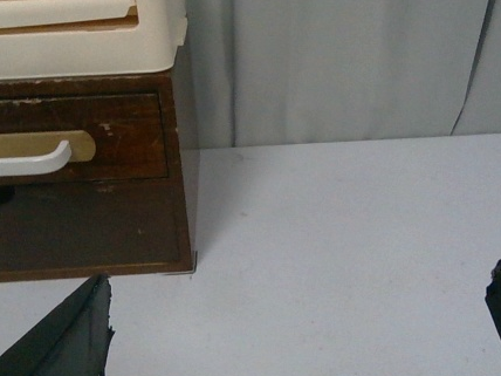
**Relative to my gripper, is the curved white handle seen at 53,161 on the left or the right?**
left

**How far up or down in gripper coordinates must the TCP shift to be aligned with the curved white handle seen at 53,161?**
down 113 mm

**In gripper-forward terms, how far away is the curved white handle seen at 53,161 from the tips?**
257 mm

